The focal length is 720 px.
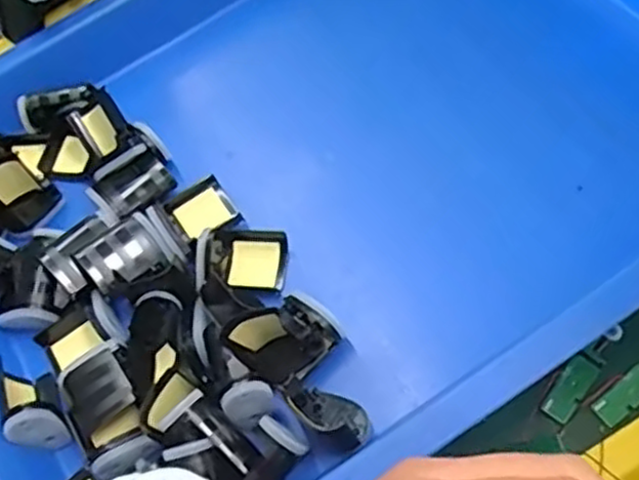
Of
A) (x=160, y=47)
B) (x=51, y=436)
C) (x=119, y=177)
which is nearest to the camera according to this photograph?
(x=51, y=436)

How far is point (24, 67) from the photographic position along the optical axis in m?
0.440

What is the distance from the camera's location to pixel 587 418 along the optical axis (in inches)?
11.94

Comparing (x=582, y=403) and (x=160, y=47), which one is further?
(x=160, y=47)

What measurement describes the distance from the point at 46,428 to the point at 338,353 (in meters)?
0.138

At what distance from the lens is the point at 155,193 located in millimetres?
398

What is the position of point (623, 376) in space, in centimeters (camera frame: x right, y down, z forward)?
(13.3, 6.0, 30.5)

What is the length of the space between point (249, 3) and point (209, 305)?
8.65 inches

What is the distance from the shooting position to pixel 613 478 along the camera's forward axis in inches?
10.29

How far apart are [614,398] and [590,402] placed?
0.011 m

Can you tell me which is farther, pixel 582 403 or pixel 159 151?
pixel 159 151

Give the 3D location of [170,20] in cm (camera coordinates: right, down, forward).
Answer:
(-9.4, -14.0, 46.5)

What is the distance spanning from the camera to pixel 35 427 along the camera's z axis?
1.077 ft

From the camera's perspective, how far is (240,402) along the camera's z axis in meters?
0.307

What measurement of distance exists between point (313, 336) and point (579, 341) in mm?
116

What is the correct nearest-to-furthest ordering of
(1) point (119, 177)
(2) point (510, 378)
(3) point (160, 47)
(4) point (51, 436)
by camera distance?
(2) point (510, 378), (4) point (51, 436), (1) point (119, 177), (3) point (160, 47)

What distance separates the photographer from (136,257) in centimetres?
40.7

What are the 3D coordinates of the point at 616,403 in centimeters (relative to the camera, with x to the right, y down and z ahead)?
(12.9, 7.1, 30.3)

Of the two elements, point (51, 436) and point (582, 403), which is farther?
point (51, 436)

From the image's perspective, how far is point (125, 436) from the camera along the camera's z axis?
0.326 meters

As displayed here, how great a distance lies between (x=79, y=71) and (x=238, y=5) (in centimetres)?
10.8

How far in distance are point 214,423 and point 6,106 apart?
0.851 feet

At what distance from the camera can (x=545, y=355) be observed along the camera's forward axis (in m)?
0.282
